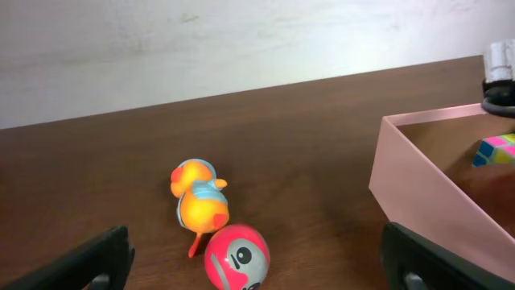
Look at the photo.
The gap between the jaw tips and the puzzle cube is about 316 millimeters.
